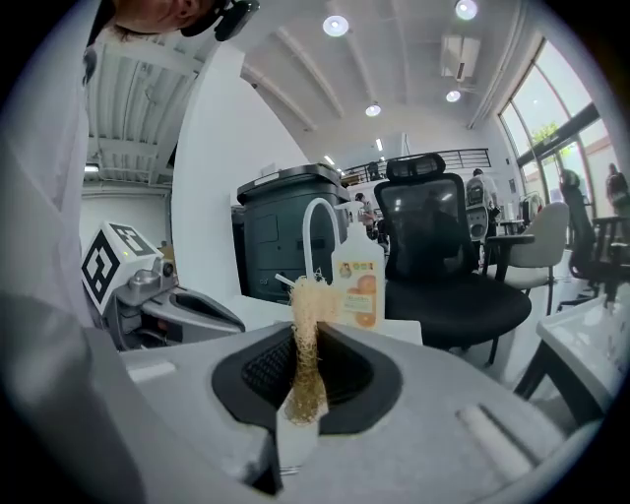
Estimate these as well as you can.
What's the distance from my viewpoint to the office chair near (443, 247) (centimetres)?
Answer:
62.6
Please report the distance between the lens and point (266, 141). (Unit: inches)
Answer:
84.0
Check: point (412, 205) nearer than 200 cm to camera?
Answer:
Yes.
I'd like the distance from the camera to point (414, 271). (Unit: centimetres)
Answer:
69.7
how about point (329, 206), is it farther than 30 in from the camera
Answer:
No.
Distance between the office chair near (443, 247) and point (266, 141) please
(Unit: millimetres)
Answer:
2774
